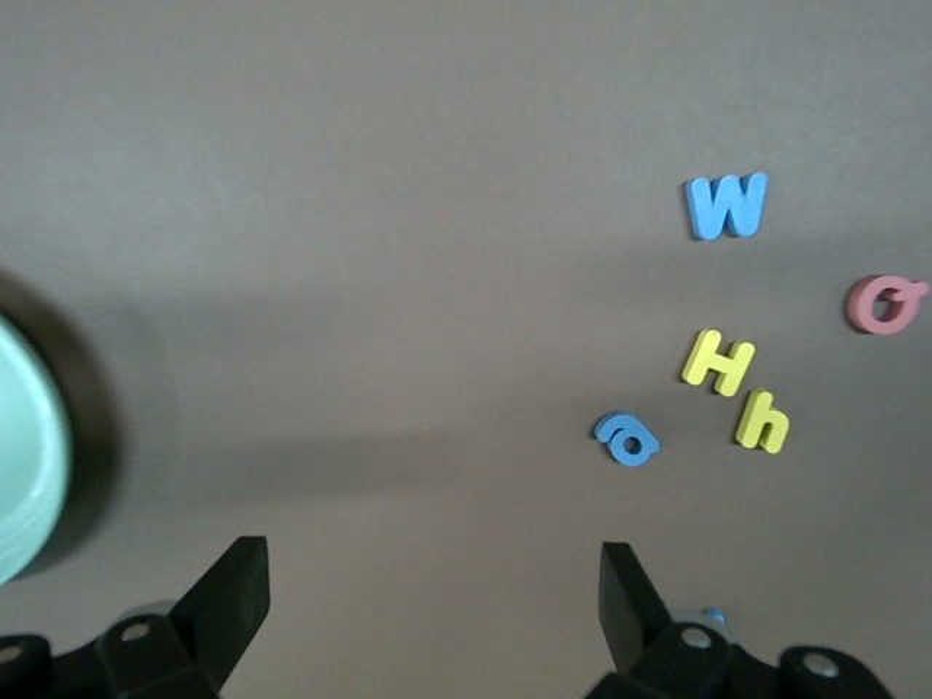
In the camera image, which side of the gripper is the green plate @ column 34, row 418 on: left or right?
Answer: Left.
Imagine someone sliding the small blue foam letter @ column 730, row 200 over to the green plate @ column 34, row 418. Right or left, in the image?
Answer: Left.
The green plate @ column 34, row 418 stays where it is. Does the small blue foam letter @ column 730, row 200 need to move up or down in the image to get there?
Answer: Down.
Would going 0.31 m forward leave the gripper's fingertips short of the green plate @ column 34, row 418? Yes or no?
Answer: No.
